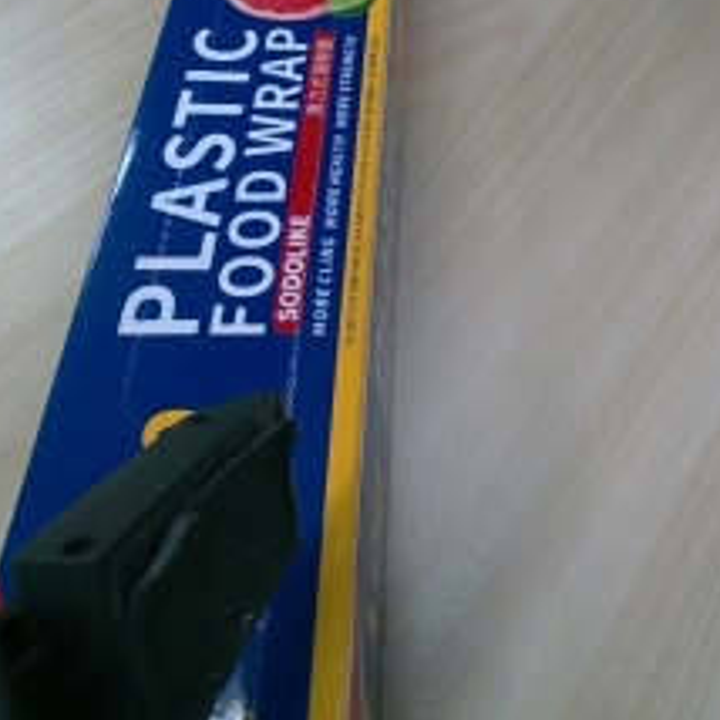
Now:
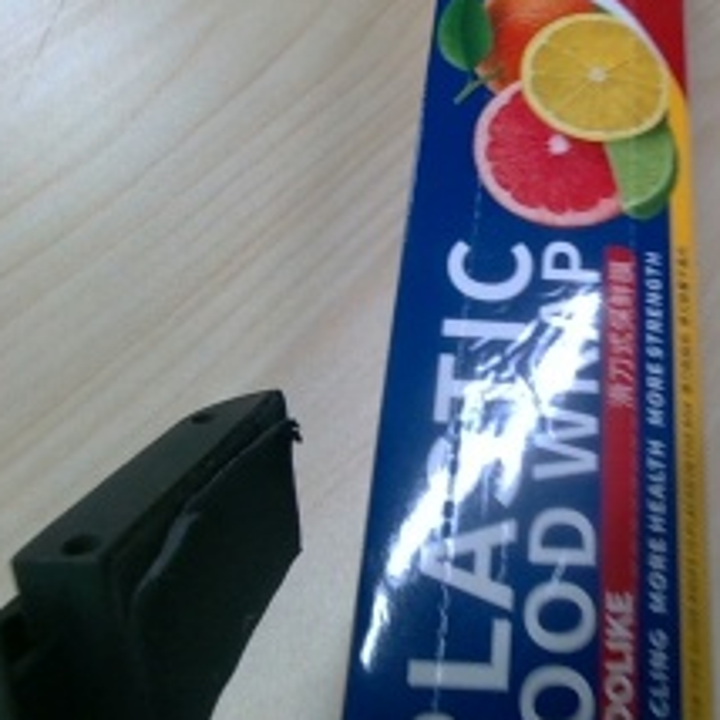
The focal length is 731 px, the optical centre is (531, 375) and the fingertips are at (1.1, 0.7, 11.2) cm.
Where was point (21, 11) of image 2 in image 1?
out of view
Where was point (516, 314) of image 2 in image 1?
[242, 67]
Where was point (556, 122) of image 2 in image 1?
out of view
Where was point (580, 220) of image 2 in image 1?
[297, 17]
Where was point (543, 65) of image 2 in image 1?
out of view
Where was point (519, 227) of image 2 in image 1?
[251, 21]
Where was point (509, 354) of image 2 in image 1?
[234, 89]
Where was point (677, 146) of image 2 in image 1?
out of view
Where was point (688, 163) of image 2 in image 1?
out of view
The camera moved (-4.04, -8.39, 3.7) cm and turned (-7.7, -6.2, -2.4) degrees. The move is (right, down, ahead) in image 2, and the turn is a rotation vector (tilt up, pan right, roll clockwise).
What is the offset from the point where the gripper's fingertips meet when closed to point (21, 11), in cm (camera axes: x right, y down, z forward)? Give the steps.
Same point in image 1: out of view, so can't triangulate
Depth ≈ 19.4 cm
Right of the camera ≈ -13.7 cm
Down from the camera ≈ -9.8 cm
Offset = (right, down, depth) − fingertips = (-13.7, -9.8, 19.4) − (1.1, 0.7, 11.2) = (-14.8, -10.5, 8.2) cm
Is that point where the fingertips would close? no
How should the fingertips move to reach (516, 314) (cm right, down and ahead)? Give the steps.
Same point in image 1: (242, 67)
Lens distortion: small
Without the rotation = (242, 67) rotated by (7.7, 6.2, 2.4) degrees = (329, -53)
Parallax in y = -53 − 314 = -367 px
Pixels from centre = -53 − 375 = -428 px
Depth = (focal length × move down − pixels from centre × move ahead) ÷ parallax = (731 × (-8.39) − (-428) × 3.7) ÷ (-367) = (-6133.09 − (-1583.6)) ÷ (-367) = -4549.49 ÷ (-367) = 12.4 cm
Right of the camera = (x − centre x) × depth ÷ focal length = (516 − 531) × 12.4 ÷ 731 = -0.3 cm
Down from the camera = (y − centre y) × depth ÷ focal length = (314 − 375) × 12.4 ÷ 731 = -1.0 cm
Offset = (right, down, depth) − fingertips = (-0.3, -1.0, 12.4) − (1.1, 0.7, 11.2) = (-1.4, -1.7, 1.2) cm
Is that point where the fingertips would close? no
